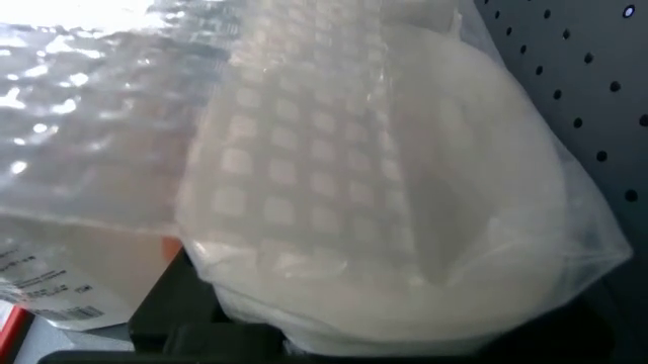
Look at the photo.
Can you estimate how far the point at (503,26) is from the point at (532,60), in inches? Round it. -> approx 2 inches
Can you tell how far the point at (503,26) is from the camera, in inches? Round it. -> Roughly 11 inches.
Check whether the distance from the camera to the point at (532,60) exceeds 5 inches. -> Yes.
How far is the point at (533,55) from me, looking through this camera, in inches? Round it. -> The depth is 9 inches.
